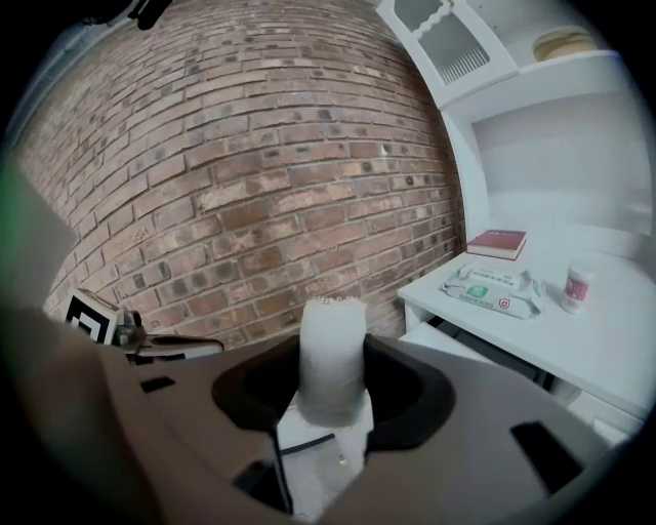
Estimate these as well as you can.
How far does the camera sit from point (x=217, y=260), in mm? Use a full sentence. Point (x=217, y=260) appears at a camera distance of 325 mm.
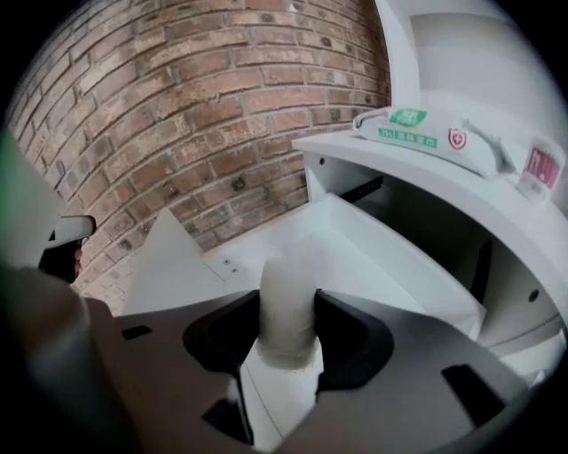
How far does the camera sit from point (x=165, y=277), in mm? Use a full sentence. Point (x=165, y=277) appears at a camera distance of 123 mm.
